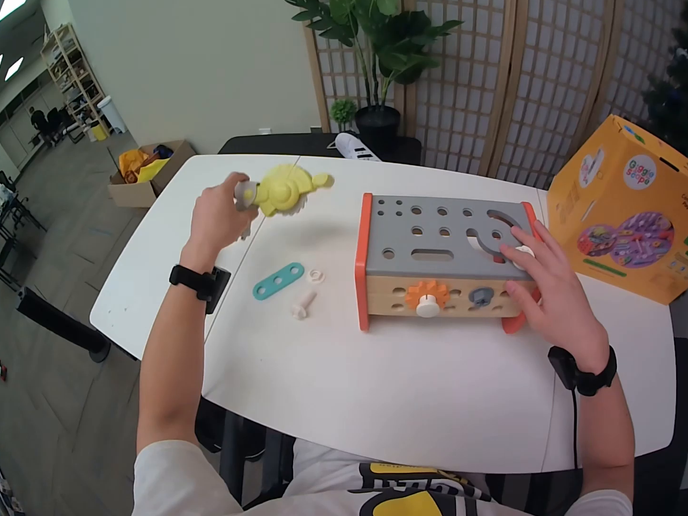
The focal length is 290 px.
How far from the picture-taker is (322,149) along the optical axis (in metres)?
1.12

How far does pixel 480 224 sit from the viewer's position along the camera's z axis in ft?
1.15

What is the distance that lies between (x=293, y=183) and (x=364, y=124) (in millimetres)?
846

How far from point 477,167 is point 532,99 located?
444mm

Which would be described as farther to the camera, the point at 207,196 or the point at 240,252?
the point at 240,252

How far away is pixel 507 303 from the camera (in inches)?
13.39

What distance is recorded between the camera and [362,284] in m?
0.34

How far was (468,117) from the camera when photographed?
1.06m

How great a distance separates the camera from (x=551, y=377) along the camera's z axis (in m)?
0.35

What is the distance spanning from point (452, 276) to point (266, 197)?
0.29 metres

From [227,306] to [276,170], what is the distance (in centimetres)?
26.2

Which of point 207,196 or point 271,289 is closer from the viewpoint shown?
point 207,196

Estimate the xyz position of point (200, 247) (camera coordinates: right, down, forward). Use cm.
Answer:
(-18.4, -1.3, 34.2)

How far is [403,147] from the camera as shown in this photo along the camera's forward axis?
122.6cm

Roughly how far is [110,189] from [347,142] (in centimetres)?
172.2

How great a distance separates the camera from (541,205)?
0.55m

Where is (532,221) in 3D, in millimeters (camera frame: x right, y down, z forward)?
(257, -49, 334)

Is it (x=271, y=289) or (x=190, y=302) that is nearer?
(x=190, y=302)

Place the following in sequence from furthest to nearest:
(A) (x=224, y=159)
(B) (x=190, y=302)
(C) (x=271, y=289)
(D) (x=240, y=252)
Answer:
1. (A) (x=224, y=159)
2. (D) (x=240, y=252)
3. (C) (x=271, y=289)
4. (B) (x=190, y=302)

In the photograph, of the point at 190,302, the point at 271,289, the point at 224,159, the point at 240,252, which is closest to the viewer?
the point at 190,302

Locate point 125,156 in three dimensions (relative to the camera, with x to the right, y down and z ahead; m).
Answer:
(-1.679, -0.777, 1.668)

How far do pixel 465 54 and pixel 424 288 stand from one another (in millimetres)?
1017

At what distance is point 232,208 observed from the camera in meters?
0.38
